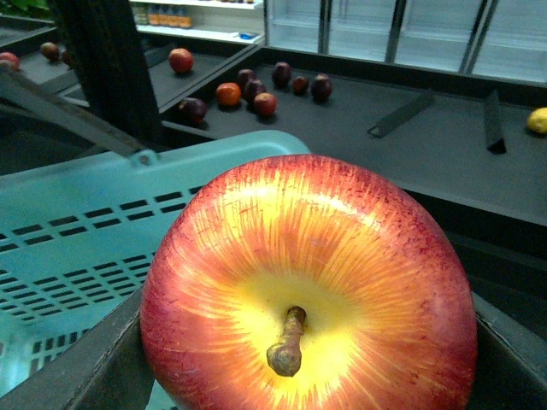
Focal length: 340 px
* **true width of the oval fruit at (228, 91) (centimeters):** 9
* **the red fruit at (265, 102) width (centimeters):** 7
* **depth at the apple at (304, 289) (centimeters):** 7
* **camera-to-lemon distance (centimeters):** 97
